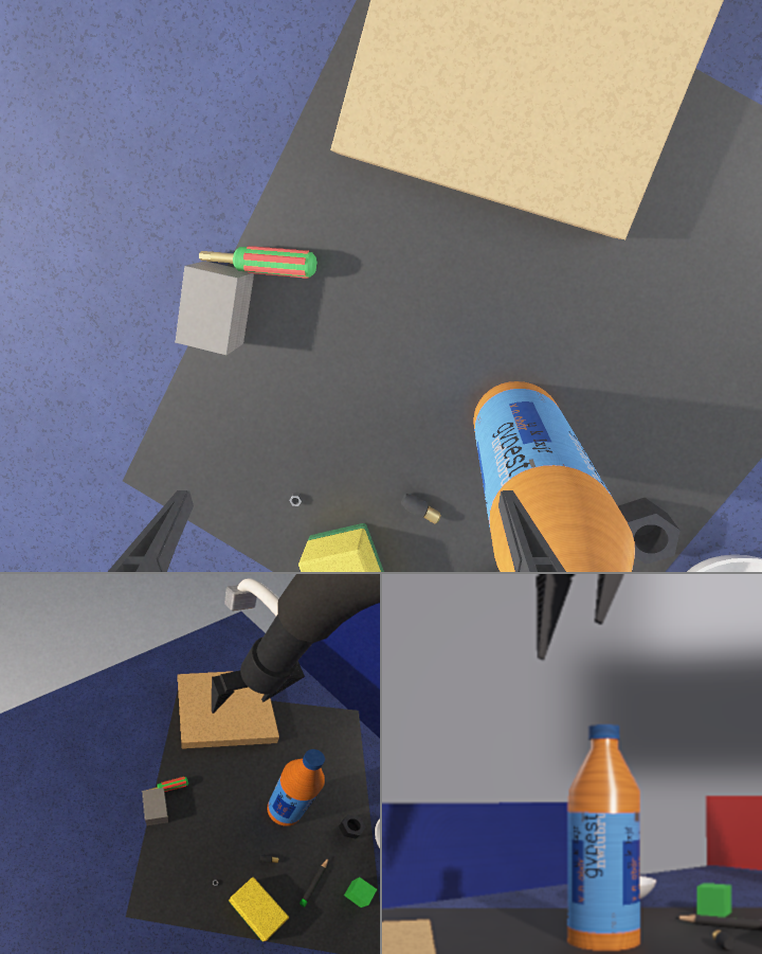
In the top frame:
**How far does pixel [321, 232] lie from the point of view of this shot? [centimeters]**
36.9 centimeters.

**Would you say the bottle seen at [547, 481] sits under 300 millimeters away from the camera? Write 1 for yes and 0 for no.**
1

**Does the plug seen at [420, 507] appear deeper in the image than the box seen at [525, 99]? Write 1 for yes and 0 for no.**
1

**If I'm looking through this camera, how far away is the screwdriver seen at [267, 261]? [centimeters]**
35.7 centimeters.

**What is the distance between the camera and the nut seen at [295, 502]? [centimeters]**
41.0 centimeters.

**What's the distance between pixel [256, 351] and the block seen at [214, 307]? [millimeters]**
58 millimeters.

